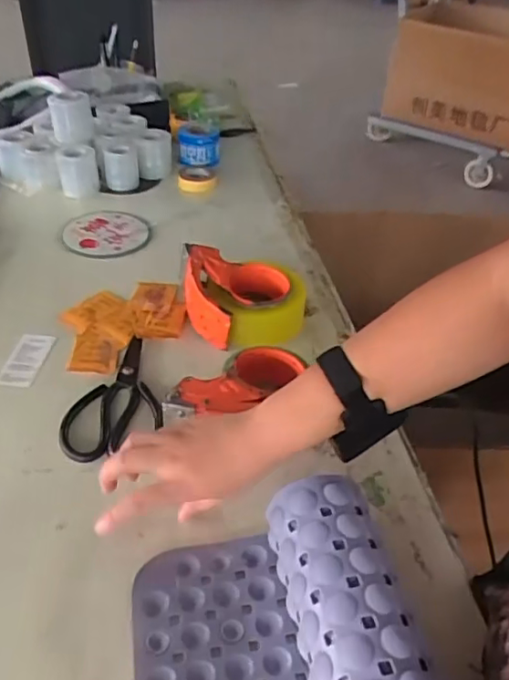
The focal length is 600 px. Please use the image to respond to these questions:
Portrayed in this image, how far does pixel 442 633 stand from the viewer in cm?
46.4

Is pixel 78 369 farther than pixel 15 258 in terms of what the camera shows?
No

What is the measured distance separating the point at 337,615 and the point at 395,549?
0.494 ft

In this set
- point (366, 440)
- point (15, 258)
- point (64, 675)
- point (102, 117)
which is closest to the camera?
point (64, 675)

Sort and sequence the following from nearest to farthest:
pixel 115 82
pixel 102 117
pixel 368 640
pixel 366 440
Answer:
1. pixel 368 640
2. pixel 366 440
3. pixel 102 117
4. pixel 115 82

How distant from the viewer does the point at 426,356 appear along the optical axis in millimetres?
446

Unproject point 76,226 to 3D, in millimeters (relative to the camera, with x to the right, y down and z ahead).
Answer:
(-285, -180, 954)

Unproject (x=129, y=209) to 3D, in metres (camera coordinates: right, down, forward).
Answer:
(-0.214, -0.221, 1.022)

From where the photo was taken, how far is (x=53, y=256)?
89.5cm

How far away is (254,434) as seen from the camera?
47.9 cm

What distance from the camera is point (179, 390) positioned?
594 millimetres

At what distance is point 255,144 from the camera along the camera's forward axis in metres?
1.29

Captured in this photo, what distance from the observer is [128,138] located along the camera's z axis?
1.12 m

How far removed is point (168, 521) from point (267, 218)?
2.107 ft

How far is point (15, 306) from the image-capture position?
0.77m

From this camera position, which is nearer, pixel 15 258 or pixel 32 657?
pixel 32 657

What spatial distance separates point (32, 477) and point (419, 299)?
0.40 metres

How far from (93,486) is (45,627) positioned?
14.0cm

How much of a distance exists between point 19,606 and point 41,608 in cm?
1.7

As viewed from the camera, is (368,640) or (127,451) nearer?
(368,640)

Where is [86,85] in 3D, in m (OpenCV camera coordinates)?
(-0.366, -0.552, 1.317)

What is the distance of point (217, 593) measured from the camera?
18.88 inches

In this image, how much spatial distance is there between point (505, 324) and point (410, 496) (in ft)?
0.73
